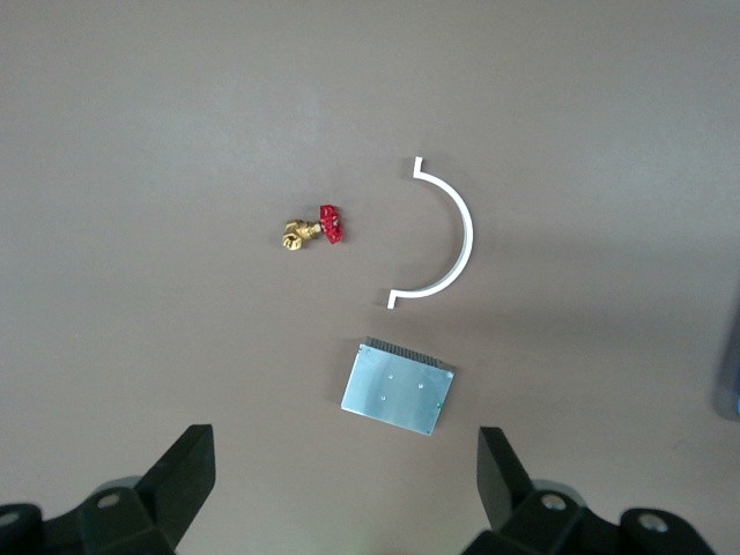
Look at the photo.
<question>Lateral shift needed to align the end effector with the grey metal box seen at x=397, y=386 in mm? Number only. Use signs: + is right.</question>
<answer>+41</answer>
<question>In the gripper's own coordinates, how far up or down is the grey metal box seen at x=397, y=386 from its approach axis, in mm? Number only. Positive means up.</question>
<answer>-115</answer>
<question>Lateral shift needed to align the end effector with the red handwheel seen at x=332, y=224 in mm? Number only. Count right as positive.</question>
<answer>-42</answer>
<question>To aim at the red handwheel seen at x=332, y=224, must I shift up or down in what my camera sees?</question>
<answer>up</answer>
